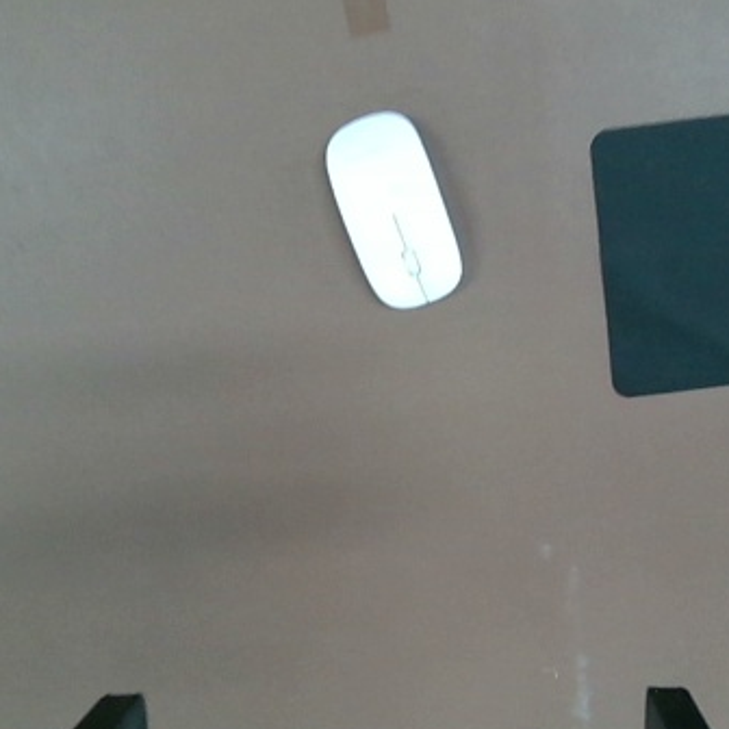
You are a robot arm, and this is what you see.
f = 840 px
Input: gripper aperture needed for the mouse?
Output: Approximately 5.8 centimetres.
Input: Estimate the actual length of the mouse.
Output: Approximately 11.5 centimetres.
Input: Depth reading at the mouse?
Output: Approximately 48.7 centimetres.
